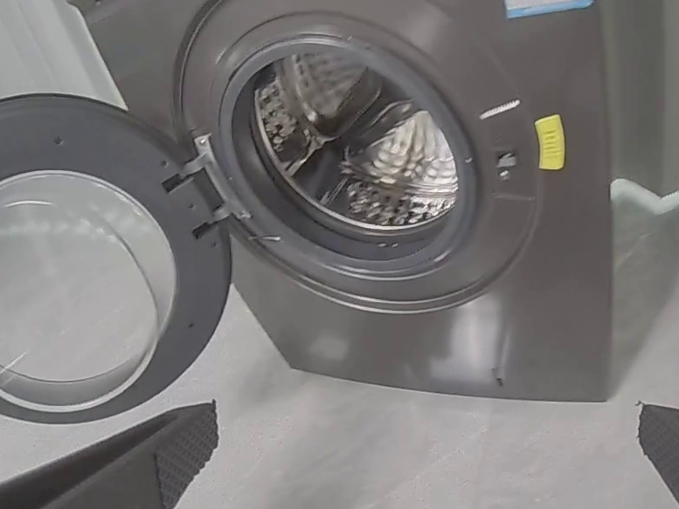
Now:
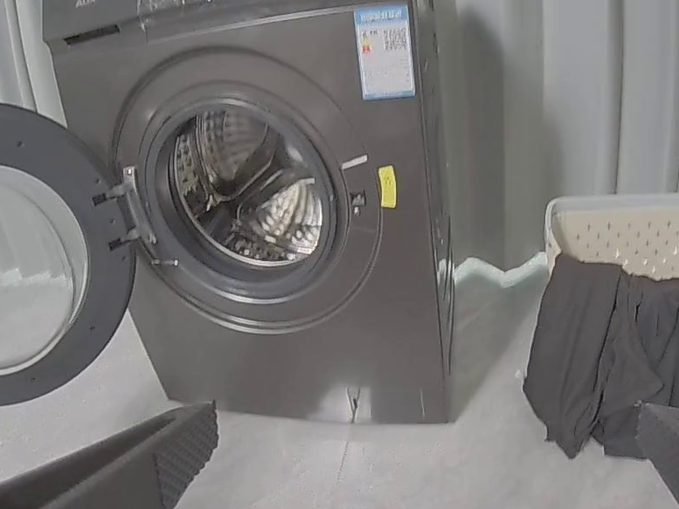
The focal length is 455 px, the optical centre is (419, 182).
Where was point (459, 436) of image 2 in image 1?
[619, 415]
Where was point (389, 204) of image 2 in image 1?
[552, 166]
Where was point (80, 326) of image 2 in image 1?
[177, 325]
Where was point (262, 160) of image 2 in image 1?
[369, 88]
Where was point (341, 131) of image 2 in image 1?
[477, 66]
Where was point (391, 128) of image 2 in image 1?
[555, 58]
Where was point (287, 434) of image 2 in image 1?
[422, 409]
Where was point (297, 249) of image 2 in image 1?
[422, 193]
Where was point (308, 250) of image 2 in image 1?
[438, 202]
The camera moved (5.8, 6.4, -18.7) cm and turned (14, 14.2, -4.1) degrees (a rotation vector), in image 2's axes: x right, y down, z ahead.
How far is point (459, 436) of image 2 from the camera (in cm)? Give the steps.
In image 1: (619, 415)
Lens distortion: too large to triangulate
Estimated depth: about 76.3 cm
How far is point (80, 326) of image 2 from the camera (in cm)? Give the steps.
In image 1: (177, 325)
Lens distortion: too large to triangulate
Estimated depth: about 60.6 cm
